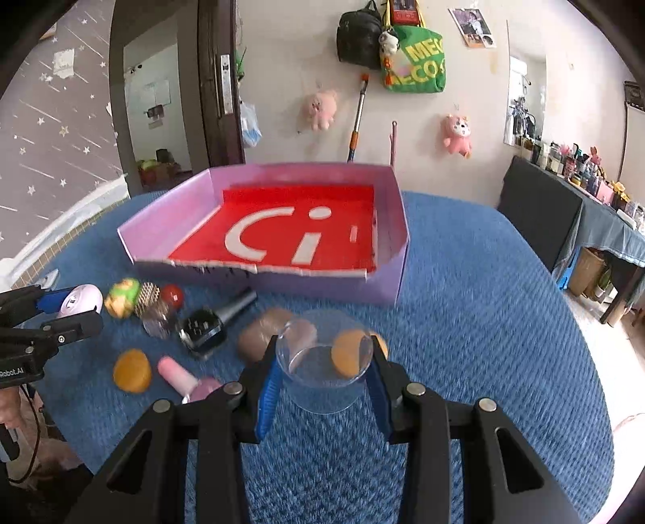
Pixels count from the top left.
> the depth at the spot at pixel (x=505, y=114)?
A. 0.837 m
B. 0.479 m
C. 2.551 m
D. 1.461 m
A. 0.837 m
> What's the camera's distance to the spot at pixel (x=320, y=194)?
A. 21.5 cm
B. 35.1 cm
B. 35.1 cm
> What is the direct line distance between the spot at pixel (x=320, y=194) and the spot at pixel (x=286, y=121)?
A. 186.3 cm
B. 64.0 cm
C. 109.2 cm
C. 109.2 cm
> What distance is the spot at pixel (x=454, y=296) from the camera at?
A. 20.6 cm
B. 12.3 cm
A. 20.6 cm
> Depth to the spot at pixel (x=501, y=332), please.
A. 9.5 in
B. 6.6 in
B. 6.6 in
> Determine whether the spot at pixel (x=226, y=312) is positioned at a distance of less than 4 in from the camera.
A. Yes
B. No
B. No
